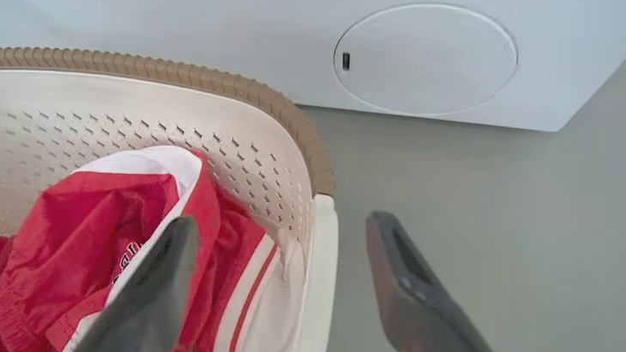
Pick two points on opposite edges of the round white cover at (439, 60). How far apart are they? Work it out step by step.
Real size ≈ 11.1 cm
Edges: (333, 60), (517, 60)
Size in the image = 517 - 333 = 184 px
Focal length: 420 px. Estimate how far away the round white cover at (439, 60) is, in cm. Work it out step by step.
Depth = focal length × real size / size in the image = 420 × 11.1 / 184 = 25.3 cm
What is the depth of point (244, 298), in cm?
23.8
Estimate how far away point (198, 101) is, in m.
0.23
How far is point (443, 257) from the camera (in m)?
0.28
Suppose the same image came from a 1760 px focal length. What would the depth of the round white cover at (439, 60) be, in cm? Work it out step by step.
Depth = focal length × real size / size in the image = 1760 × 11.1 / 184 = 106.2 cm
